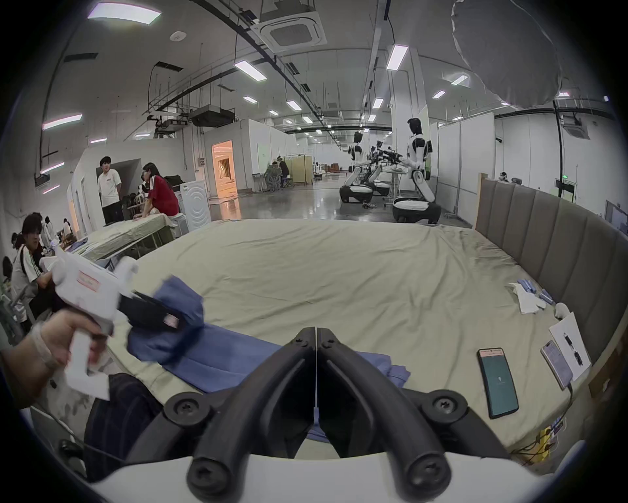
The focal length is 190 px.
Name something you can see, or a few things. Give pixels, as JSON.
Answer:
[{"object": "padded headboard", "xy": [543, 238]}]

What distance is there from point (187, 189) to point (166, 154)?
5.705 m

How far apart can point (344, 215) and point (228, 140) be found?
6.579m

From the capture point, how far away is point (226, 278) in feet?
1.909

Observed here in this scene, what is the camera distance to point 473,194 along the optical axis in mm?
2145

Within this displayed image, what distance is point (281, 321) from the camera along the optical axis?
0.409 m

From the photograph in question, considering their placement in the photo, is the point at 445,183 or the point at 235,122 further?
the point at 235,122

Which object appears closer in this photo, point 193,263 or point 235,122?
point 193,263

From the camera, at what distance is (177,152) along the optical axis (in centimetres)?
567.6

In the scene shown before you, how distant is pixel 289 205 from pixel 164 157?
6008 millimetres

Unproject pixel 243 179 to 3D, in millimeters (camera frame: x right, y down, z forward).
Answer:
(-2956, -3031, 7101)

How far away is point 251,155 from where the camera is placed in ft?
21.664

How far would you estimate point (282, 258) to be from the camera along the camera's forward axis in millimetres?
704

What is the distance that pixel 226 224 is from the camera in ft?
4.056

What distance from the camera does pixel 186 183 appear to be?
227.0 centimetres

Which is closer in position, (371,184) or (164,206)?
(164,206)

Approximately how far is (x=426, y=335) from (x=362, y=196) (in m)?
3.806

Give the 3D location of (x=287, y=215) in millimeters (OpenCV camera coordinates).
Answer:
(-498, -671, 3421)
